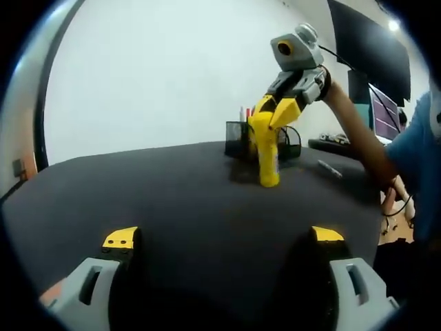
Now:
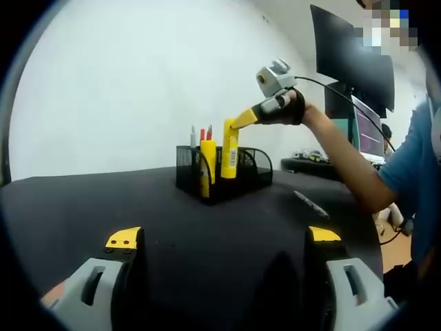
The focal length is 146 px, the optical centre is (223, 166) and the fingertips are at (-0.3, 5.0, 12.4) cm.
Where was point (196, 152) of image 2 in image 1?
[245, 125]
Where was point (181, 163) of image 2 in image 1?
[230, 137]
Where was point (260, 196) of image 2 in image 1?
[292, 169]
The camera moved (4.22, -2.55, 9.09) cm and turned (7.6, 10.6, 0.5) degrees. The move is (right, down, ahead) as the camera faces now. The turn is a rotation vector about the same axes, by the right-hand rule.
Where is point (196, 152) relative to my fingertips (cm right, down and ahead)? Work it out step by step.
Match in image 1: (245, 125)
Lens distortion: too large to triangulate
Estimated depth ≈ 27.7 cm
Right of the camera = (x - centre x) × depth / focal length = (196 - 223) × 27.7 / 146 = -5.1 cm
Down from the camera = (y - centre y) × depth / focal length = (152 - 166) × 27.7 / 146 = -2.7 cm
From the fingertips = (right, down, depth) - fingertips = (-5.1, -2.7, 27.7) - (-0.3, 5.0, 12.4) = (-4.8, -7.7, 15.3) cm
Between the fingers? no
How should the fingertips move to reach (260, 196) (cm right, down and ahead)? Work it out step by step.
Match in image 1: (292, 169)
Lens distortion: too large to triangulate
Estimated depth ≈ 30.6 cm
Right of the camera ≈ 8.2 cm
Down from the camera ≈ 6.5 cm
From the fingertips = (right, down, depth) - fingertips = (8.2, 6.5, 30.6) - (-0.3, 5.0, 12.4) = (8.5, 1.5, 18.2) cm
Between the fingers? no
